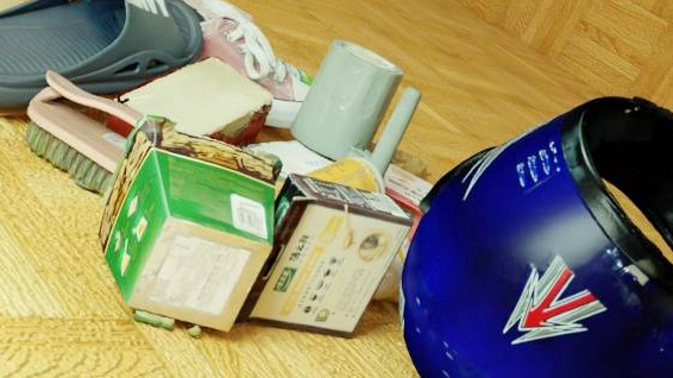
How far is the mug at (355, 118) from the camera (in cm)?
109.1
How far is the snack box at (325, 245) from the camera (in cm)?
83.2
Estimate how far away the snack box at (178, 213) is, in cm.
77.6
